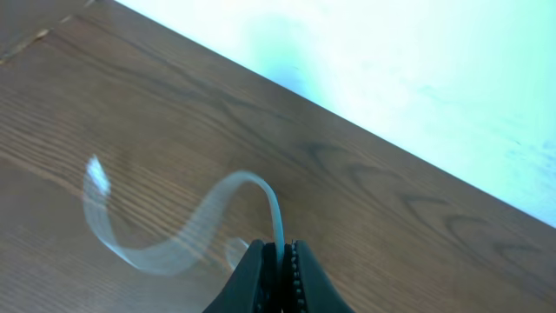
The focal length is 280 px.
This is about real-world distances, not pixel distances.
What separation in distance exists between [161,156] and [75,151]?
0.412 ft

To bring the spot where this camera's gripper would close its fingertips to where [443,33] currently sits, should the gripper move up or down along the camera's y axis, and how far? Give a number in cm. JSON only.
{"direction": "up", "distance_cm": 19.7}

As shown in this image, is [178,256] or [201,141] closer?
[178,256]

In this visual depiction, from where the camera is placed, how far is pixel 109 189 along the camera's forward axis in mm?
418

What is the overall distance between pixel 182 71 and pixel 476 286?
65.1 centimetres

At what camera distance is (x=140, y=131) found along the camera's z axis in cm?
46.7

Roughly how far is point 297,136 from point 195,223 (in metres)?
0.234

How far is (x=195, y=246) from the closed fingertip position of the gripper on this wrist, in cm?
35.3

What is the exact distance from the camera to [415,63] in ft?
1.374

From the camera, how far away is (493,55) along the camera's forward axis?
0.365m

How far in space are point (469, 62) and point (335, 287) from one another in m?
0.377

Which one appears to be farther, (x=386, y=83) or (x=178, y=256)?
(x=386, y=83)

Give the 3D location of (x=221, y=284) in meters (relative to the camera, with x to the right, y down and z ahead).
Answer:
(-0.082, 0.181, 0.398)

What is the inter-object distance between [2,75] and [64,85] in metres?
0.090

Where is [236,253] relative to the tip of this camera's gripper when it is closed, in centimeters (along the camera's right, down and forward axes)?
(-6.4, 11.0, 32.5)

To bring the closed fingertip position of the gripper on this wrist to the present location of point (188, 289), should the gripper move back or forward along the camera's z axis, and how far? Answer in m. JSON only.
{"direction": "forward", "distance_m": 0.292}

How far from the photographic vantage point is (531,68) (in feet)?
1.181

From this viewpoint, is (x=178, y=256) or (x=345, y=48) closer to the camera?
(x=178, y=256)

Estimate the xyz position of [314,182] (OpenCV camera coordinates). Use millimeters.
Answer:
(60, 44, 497)

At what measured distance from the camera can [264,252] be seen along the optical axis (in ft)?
0.280

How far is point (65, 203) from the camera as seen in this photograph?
39.7 cm

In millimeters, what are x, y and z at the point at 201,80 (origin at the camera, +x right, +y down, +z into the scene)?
(-150, -145, 536)

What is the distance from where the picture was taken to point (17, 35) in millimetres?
468

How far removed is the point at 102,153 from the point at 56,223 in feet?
0.379

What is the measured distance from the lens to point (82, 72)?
0.488 meters
